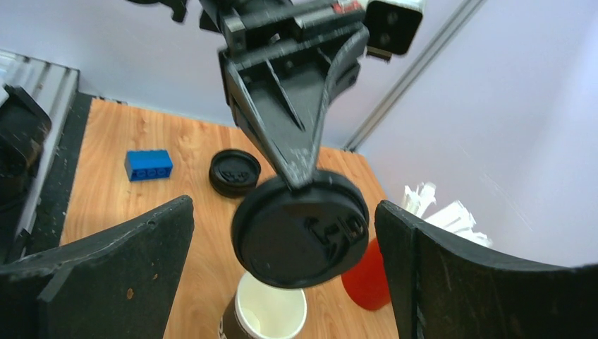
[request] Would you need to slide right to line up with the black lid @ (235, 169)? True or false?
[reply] False.
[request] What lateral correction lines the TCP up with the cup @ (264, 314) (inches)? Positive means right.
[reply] -1.2
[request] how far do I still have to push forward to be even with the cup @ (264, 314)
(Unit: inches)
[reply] 0.4
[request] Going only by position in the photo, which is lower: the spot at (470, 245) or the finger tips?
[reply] The spot at (470, 245).
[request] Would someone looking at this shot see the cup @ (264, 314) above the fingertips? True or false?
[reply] False.
